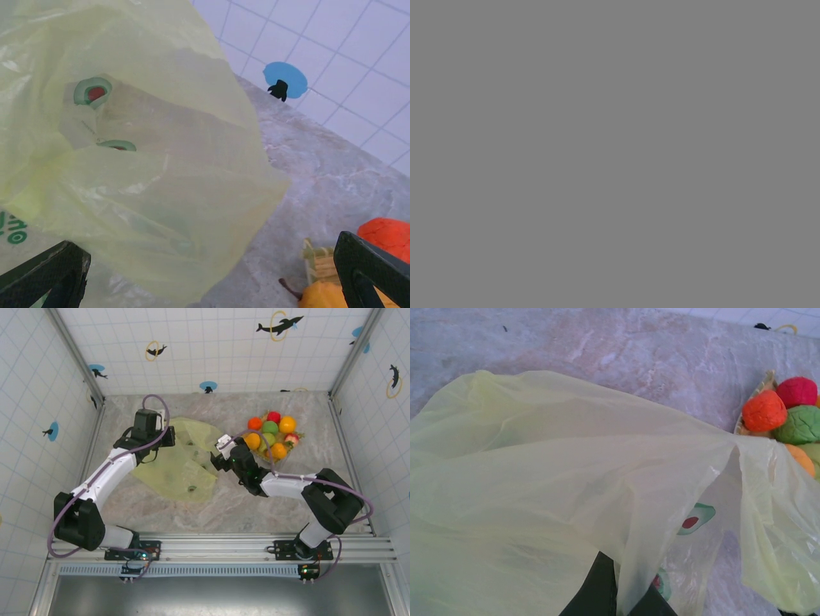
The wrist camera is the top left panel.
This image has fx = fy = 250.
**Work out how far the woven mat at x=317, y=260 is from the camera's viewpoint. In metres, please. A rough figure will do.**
Maybe 0.24 metres.

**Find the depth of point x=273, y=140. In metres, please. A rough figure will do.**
About 0.38 metres.

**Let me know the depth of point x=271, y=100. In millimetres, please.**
Roughly 466 millimetres from the viewpoint.

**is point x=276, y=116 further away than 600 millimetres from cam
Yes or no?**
no

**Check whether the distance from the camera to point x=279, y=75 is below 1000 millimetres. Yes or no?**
yes

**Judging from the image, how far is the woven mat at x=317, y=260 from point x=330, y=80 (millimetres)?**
325 millimetres

